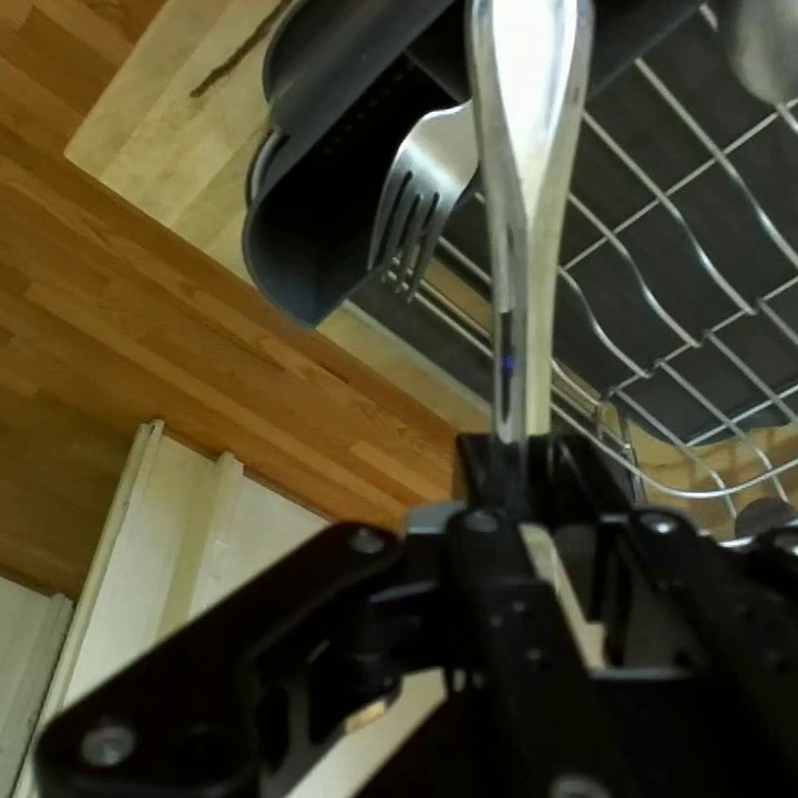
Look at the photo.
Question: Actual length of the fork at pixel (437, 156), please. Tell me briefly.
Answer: The estimate for the length of the fork at pixel (437, 156) is 5.7 cm.

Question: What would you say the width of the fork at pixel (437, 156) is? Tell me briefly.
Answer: The fork at pixel (437, 156) measures 2.5 cm across.

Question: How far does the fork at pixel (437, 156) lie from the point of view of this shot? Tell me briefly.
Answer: The depth of the fork at pixel (437, 156) is 25.9 cm.

